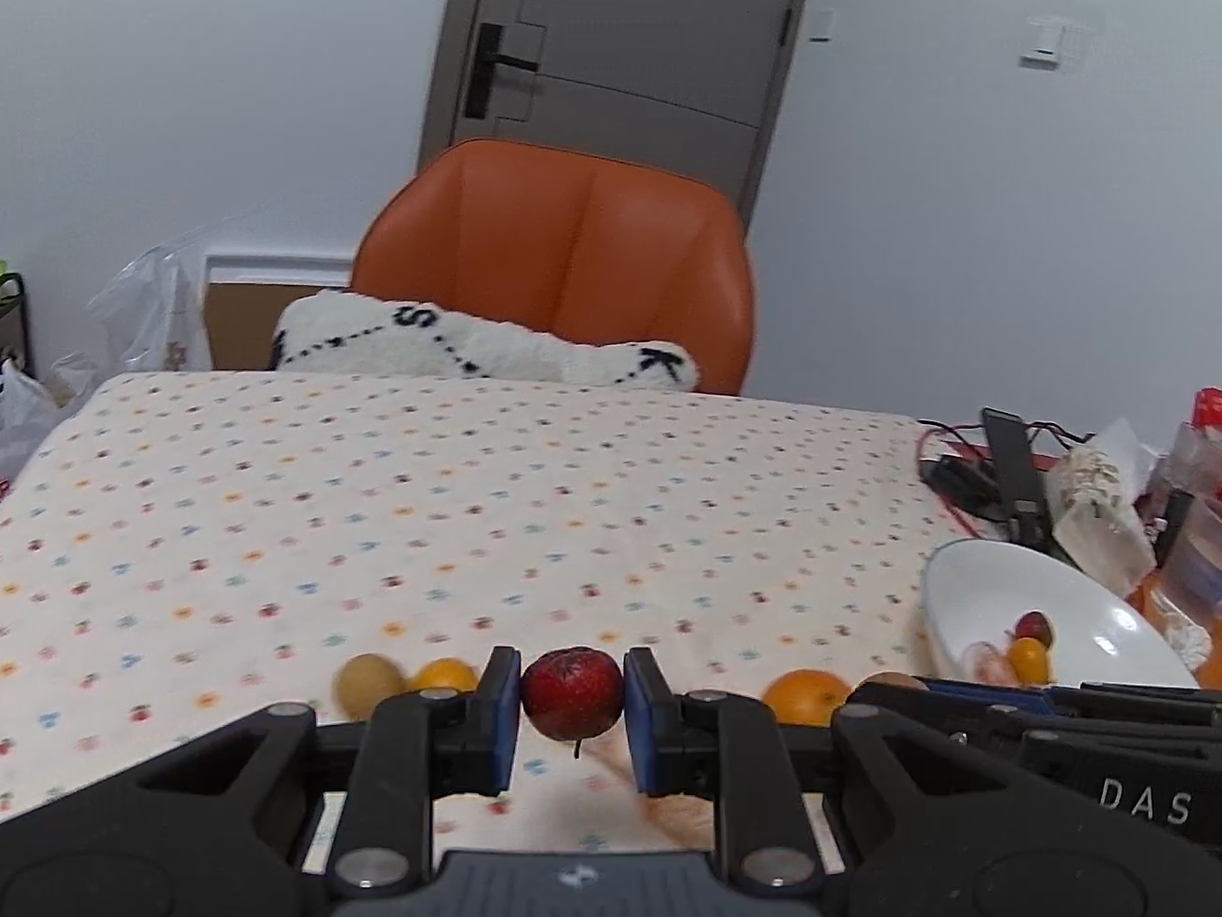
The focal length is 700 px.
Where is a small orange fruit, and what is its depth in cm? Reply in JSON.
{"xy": [803, 699], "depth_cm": 23.2}
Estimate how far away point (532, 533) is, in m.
0.344
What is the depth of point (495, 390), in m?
0.488
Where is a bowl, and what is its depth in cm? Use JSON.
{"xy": [979, 590], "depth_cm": 33.8}
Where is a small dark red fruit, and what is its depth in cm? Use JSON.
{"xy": [570, 691], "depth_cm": 13.9}
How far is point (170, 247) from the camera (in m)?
1.363
